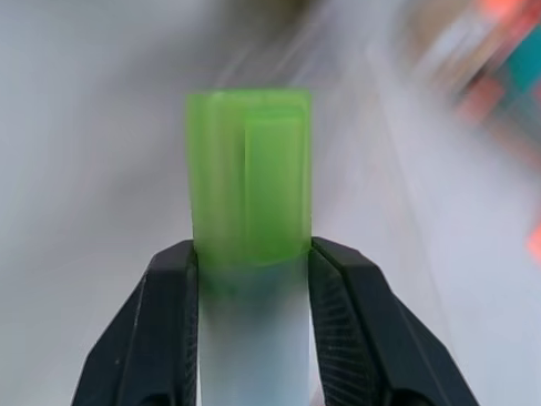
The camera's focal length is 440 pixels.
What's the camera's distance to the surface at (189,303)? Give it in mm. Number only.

71

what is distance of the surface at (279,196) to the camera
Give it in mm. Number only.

86

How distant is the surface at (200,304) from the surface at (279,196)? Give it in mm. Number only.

29

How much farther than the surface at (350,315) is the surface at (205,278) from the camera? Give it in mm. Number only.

21

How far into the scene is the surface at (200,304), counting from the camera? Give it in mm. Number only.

93

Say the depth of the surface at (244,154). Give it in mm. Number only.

83

